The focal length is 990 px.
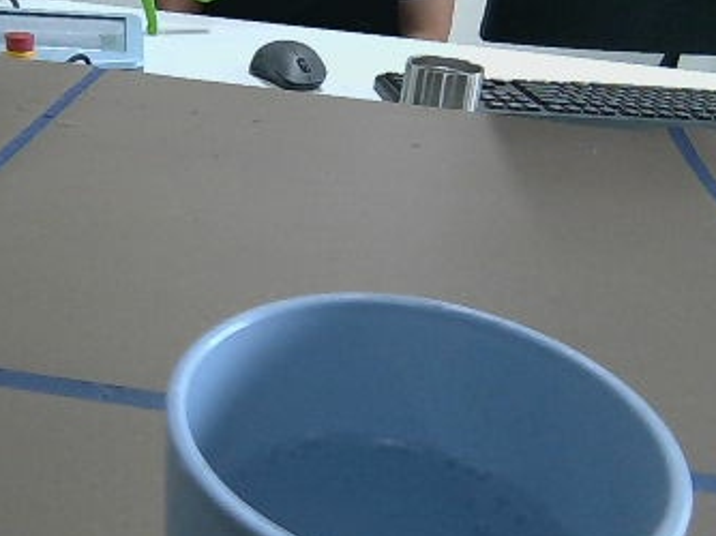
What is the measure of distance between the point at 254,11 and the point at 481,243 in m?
1.120

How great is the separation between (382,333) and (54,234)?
287mm

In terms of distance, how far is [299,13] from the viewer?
4.973ft

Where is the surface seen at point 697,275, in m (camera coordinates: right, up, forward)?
(0.160, -0.003, 0.494)

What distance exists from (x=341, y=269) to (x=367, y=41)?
3.084ft

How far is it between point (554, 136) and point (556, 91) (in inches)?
18.70

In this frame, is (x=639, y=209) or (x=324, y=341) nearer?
(x=324, y=341)

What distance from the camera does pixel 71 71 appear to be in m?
0.678

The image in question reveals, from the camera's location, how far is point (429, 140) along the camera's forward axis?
634 mm

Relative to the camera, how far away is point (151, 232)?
453 mm

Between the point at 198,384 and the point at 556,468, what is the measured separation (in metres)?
0.065

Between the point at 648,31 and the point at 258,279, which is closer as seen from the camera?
the point at 258,279

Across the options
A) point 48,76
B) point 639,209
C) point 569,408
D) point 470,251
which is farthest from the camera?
point 48,76

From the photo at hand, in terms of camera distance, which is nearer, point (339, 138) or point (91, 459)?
point (91, 459)

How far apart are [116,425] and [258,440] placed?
14.5 cm

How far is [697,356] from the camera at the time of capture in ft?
1.374

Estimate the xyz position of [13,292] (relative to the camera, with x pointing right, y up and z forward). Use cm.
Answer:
(-13.7, -1.0, 38.5)

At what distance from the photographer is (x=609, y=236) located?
0.522m

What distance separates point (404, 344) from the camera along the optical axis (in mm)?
189

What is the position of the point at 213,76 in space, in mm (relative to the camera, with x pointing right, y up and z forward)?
(-161, 215, 1090)

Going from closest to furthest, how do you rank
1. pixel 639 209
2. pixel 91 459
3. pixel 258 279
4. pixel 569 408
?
1. pixel 569 408
2. pixel 91 459
3. pixel 258 279
4. pixel 639 209

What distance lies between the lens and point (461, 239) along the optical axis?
49.7 cm

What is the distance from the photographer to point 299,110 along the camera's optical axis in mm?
655
